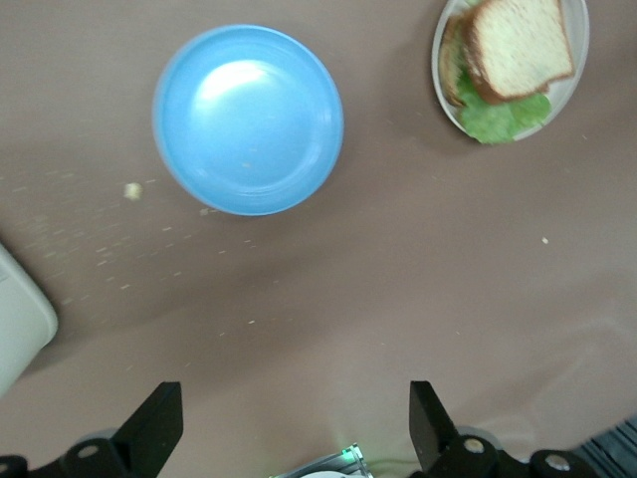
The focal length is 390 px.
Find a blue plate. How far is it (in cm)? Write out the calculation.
Position in the image: (249, 110)
Edge pixels: (153, 119), (342, 119)
Span in the image = 342 - 153 = 189 px
True span: about 20.3 cm
Depth = focal length * true span / span in the image = 390 * 20.3 / 189 = 41.9 cm
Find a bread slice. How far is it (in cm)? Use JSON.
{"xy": [516, 42], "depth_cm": 40.6}
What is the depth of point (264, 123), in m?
0.44
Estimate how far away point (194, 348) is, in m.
0.53
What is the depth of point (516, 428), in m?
0.74
